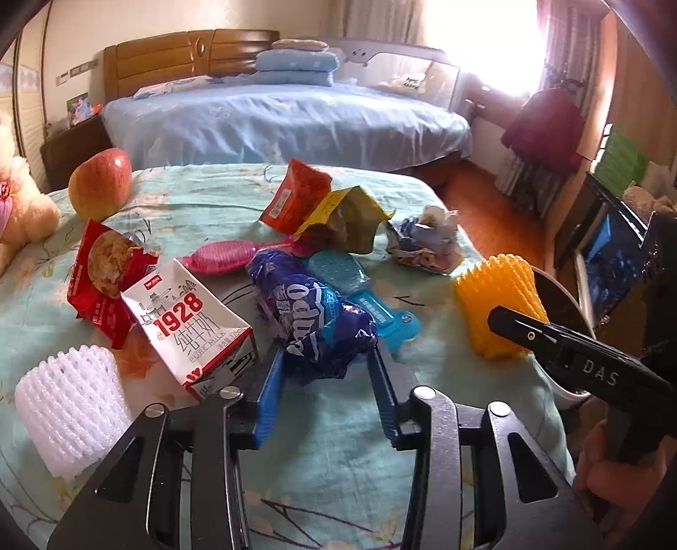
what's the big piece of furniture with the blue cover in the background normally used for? It's a bed, normally used for sleeping.
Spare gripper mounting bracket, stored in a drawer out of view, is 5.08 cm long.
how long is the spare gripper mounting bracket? The spare gripper mounting bracket is 5.08 cm long.
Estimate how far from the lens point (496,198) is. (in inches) 67.2
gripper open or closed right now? It's open, with a gap between the jaws where the dark blue wrapper sits.
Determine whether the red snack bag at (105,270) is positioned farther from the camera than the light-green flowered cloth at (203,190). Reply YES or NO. NO
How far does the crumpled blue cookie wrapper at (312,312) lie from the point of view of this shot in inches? 4.5
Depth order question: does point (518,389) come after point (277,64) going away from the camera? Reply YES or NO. NO
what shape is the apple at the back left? The apple is roughly round.
